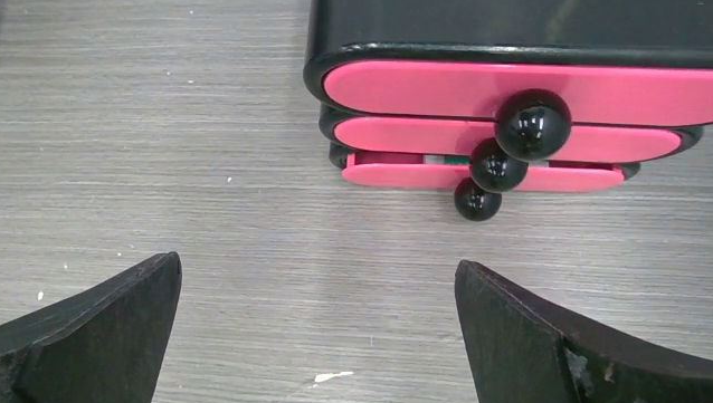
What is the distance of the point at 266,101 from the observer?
384 mm

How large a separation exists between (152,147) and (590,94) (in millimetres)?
313

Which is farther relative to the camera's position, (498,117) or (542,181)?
(542,181)

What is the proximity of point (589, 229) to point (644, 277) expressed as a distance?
47mm

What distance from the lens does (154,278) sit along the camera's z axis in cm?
12.6

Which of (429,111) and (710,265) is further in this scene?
(710,265)

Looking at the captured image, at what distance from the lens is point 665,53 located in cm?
18.1

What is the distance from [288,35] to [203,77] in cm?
7.8

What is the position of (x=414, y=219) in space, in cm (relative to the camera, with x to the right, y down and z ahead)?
(4.1, 1.3, 35.8)

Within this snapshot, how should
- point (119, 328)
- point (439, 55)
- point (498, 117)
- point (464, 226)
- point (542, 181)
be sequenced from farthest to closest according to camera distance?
point (464, 226) → point (542, 181) → point (498, 117) → point (439, 55) → point (119, 328)

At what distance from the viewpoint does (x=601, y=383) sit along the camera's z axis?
0.240ft

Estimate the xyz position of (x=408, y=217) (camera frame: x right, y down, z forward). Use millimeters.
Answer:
(37, 12, 359)

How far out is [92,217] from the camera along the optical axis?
369 mm

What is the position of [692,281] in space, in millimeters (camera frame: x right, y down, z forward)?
(228, 55, 342)

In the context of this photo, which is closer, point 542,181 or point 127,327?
point 127,327

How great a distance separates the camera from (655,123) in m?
0.23

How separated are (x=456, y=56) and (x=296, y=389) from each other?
25.2 centimetres

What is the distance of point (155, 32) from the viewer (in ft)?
1.32

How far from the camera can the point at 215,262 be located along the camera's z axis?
1.171ft

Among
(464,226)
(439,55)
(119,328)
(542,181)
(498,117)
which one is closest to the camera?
(119,328)

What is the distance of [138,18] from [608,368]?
1.450 ft

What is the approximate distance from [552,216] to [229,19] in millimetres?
299

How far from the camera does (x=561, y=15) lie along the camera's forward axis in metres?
0.19
